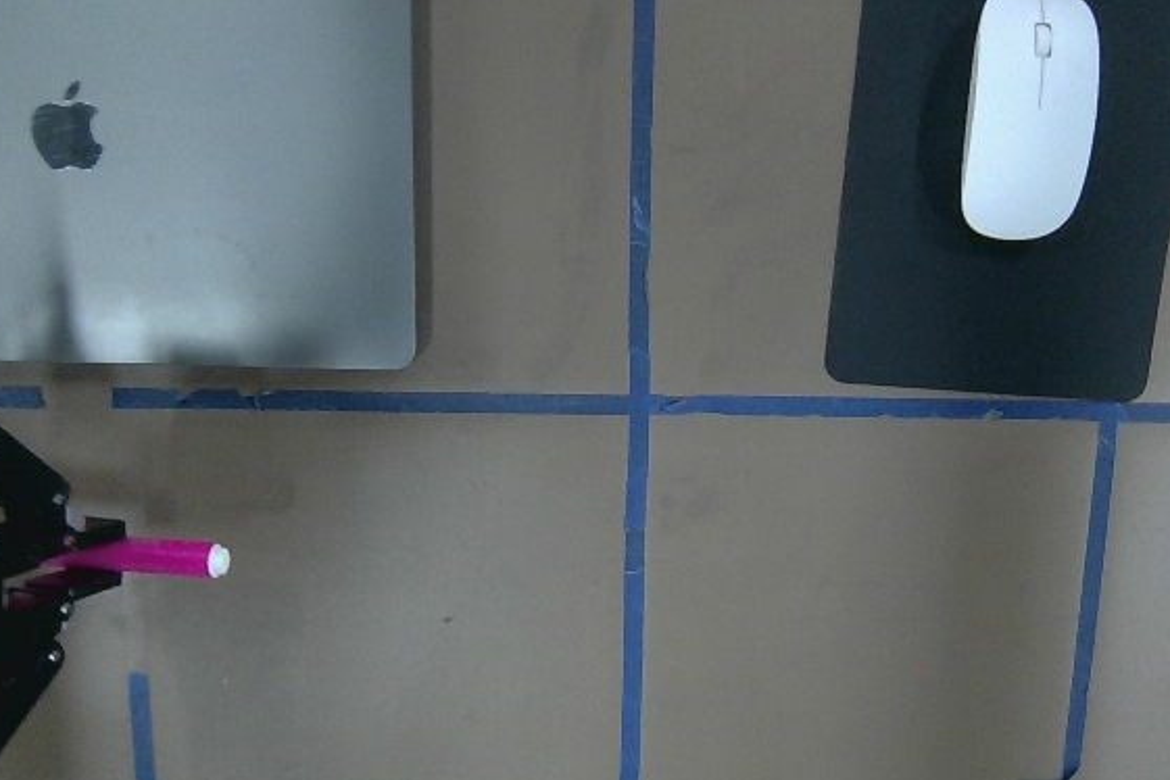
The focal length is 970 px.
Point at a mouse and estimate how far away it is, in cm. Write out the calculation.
Position in the image: (1033, 105)
Endpoints: (969, 106), (1095, 121)
Size in pixels = sqrt((1095 - 969)^2 + (121 - 106)^2) = 127 px
True size: about 6.0 cm
Depth = focal length * true size / size in pixels = 970 * 6.0 / 127 = 45.8 cm
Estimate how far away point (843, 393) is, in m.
0.479
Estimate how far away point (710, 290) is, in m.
0.467
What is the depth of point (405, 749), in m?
0.496
